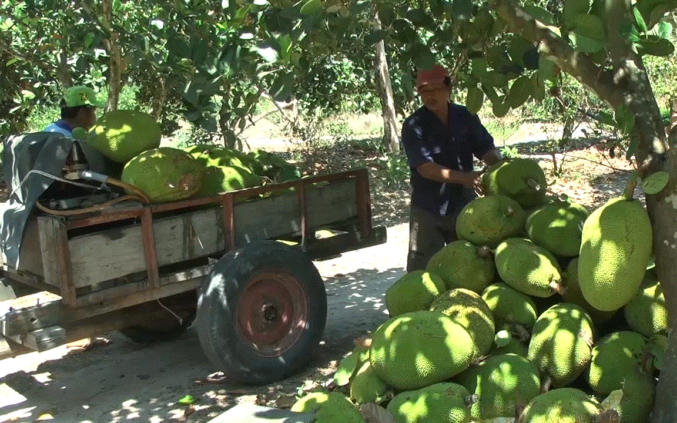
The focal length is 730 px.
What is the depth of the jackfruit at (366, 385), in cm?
252.7
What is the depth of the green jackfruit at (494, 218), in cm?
303.1
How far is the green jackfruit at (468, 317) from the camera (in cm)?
262.7
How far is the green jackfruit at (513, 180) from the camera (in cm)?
319.9
